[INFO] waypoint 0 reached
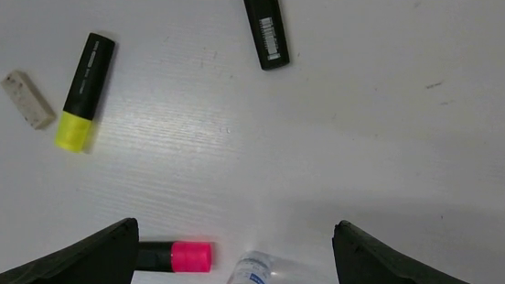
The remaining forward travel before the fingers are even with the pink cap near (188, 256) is 68 millimetres.
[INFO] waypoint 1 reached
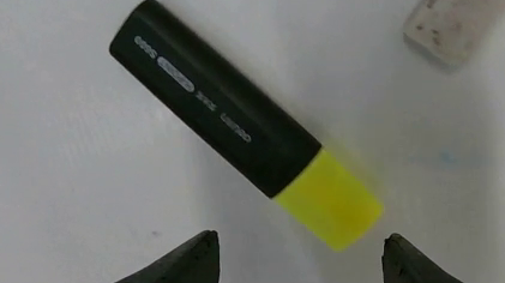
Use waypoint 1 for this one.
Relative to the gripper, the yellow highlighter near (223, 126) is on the left.
